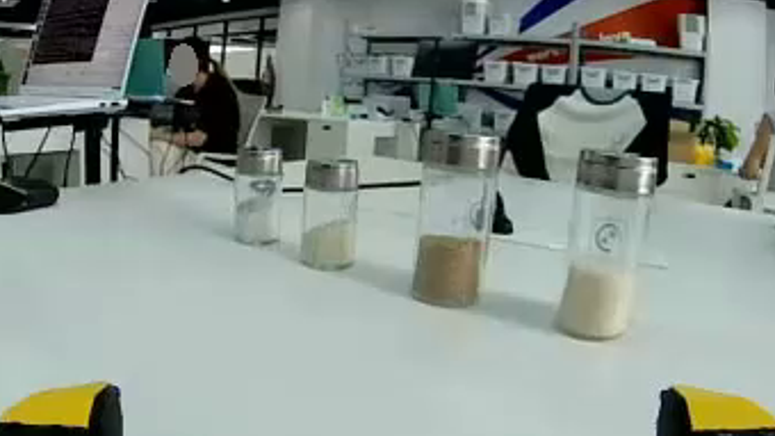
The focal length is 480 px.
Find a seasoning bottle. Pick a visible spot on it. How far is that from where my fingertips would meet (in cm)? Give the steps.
Where the fingertips would meet: at (430, 374), depth ≈ 12.8 cm
Seasoning bottle: at (457, 188), depth ≈ 32.2 cm
Forward = object depth − fingertip depth = 32.2 − 12.8 = 19.4 cm
Right of the fingertips ≈ 3.4 cm
Down from the fingertips ≈ -4.8 cm
Distance = √(forward² + right² + down²) = √(19.4² + 3.4² + (-4.8)²) = 20.3 cm
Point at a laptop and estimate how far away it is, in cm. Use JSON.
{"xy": [87, 28], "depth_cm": 72.7}
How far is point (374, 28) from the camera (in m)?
5.706
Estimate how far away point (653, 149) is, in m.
1.018
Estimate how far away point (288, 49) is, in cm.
558.5
